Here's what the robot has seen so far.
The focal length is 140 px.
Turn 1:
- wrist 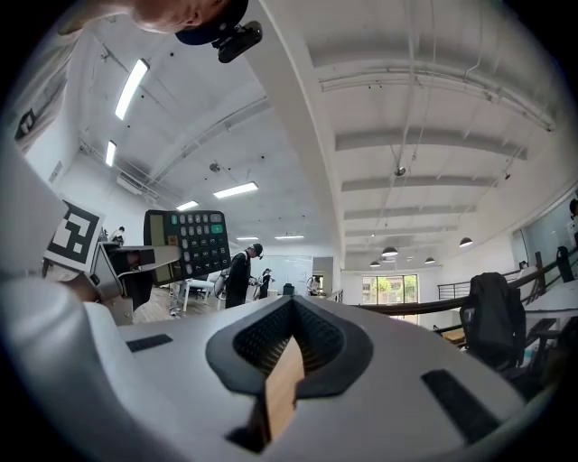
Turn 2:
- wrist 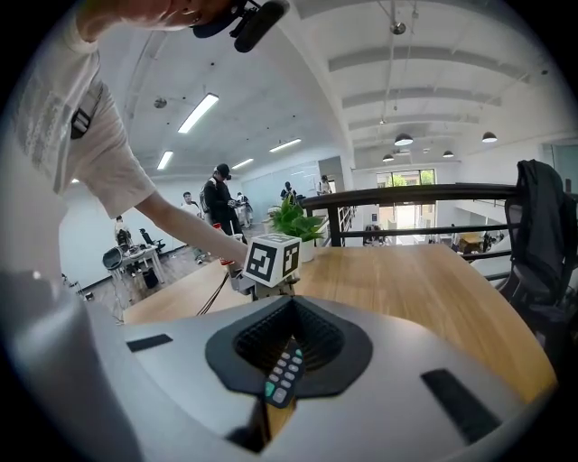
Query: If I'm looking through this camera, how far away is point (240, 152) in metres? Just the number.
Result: 5.85
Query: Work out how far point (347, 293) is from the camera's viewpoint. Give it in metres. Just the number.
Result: 0.36
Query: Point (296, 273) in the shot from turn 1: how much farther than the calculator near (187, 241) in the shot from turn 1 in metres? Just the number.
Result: 6.14
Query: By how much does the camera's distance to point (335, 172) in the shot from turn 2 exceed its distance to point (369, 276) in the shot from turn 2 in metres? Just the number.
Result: 4.96
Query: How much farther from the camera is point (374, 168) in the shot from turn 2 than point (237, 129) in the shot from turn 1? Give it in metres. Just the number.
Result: 3.88
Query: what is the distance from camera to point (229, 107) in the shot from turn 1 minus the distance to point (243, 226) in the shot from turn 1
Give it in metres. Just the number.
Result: -5.37
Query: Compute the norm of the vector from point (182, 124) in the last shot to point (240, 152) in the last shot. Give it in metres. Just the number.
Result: 4.43
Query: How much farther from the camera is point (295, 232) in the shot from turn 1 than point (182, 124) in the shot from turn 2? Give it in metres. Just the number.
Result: 4.93
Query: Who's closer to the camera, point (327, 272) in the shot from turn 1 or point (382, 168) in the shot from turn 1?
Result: point (382, 168) in the shot from turn 1
